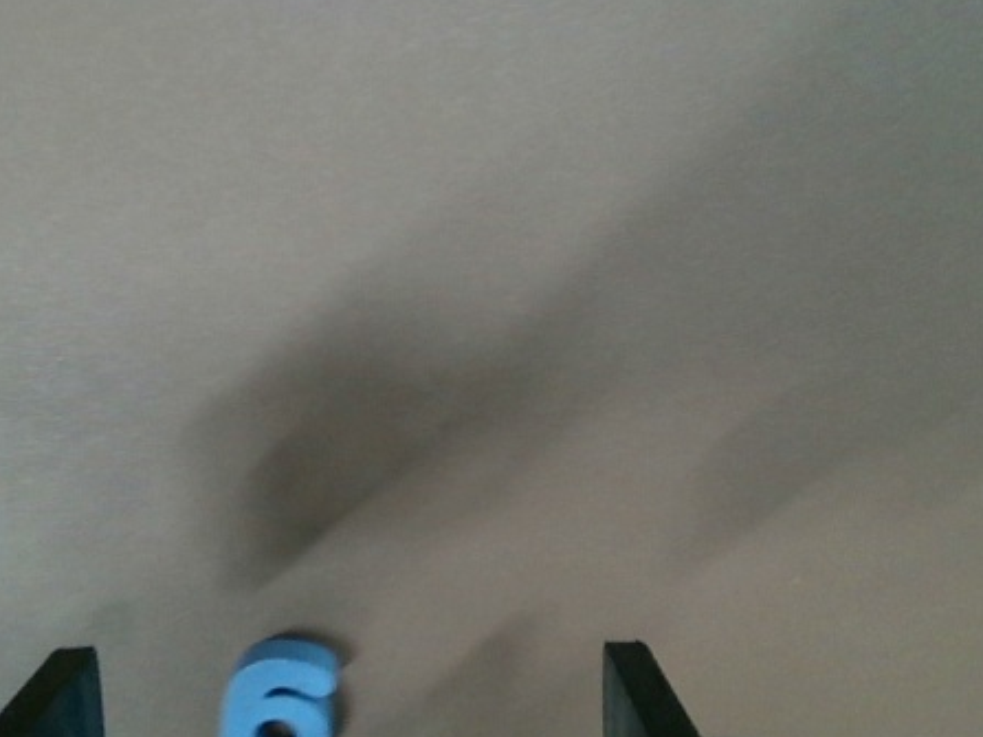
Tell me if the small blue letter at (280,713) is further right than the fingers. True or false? false
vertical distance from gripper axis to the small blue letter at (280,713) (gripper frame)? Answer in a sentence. That's 0.9 inches down, gripper frame.
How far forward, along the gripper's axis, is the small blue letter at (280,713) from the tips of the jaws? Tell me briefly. Roughly 0.7 inches.
